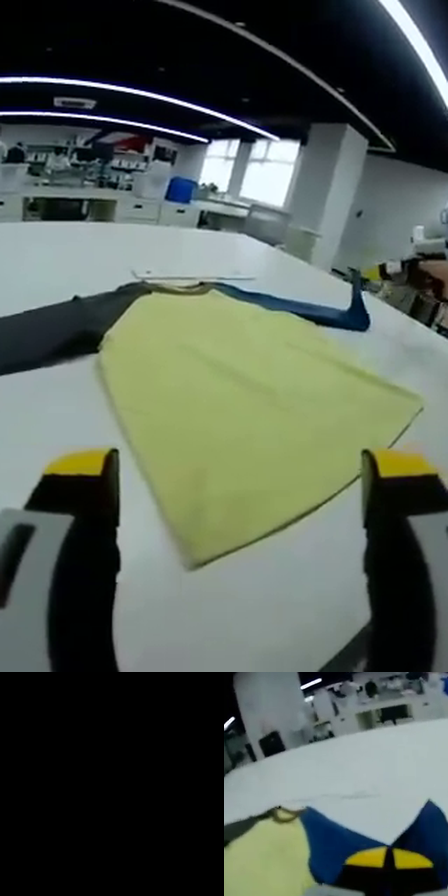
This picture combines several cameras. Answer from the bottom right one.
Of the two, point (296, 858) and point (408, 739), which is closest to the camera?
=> point (296, 858)
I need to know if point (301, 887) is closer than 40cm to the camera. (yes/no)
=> yes
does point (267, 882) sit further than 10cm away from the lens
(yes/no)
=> yes
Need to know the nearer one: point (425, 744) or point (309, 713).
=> point (425, 744)
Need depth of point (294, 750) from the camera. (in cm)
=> 114.2cm
